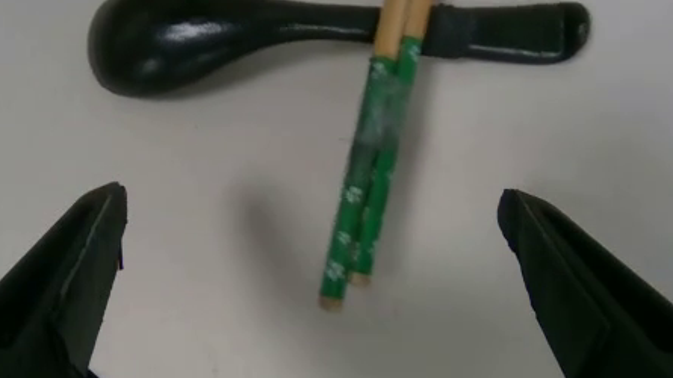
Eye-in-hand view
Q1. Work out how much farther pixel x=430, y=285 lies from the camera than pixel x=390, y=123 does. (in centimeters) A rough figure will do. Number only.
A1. 3

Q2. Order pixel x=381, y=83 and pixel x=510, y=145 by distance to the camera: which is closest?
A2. pixel x=381, y=83

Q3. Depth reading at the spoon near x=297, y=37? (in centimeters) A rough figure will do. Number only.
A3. 18

